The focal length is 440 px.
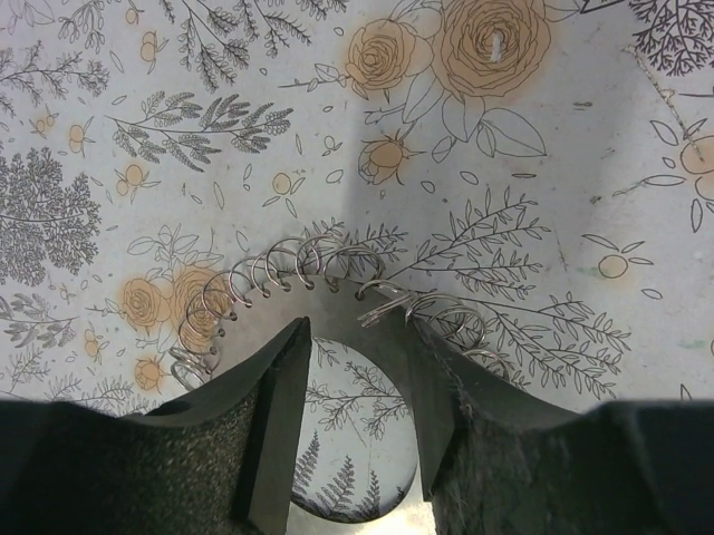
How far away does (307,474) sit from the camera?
0.204m

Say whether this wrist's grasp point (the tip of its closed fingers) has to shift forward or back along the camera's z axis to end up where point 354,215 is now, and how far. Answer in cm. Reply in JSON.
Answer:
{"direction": "forward", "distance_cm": 3.0}

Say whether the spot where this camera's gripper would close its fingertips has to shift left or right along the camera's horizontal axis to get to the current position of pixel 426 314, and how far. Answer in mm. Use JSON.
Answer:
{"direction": "right", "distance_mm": 27}

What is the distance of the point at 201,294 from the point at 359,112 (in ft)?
0.381

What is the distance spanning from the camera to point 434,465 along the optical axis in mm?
93

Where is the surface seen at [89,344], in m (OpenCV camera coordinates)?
(-0.158, 0.042, 0.253)

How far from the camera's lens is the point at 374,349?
0.595ft

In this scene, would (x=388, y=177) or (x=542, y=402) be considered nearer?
(x=542, y=402)

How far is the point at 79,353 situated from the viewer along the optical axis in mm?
257

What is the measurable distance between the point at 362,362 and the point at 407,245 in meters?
0.054

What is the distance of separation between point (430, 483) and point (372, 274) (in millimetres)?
93

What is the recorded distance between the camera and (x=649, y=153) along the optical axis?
0.451 feet

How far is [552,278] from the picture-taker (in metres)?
0.153

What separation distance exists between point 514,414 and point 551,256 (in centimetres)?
9.7

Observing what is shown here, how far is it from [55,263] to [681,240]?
12.07 inches

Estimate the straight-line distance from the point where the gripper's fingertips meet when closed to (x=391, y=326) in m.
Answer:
0.031

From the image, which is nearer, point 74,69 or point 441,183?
point 441,183

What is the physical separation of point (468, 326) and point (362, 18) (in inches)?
4.95

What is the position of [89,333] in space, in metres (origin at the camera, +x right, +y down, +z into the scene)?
(-0.157, 0.036, 0.251)

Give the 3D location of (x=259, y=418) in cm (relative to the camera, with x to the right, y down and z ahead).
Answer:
(-1.8, 2.5, 7.5)

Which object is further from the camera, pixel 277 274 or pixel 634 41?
pixel 277 274

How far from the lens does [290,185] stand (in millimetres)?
189

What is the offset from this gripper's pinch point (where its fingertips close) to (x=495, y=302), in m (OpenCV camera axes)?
(0.051, -0.007, 0.012)

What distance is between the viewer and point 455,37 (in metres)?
0.156

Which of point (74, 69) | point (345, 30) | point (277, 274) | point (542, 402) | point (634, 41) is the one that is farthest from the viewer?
point (74, 69)

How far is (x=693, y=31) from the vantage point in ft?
0.427

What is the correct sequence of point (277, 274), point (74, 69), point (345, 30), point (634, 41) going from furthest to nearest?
point (74, 69)
point (277, 274)
point (345, 30)
point (634, 41)
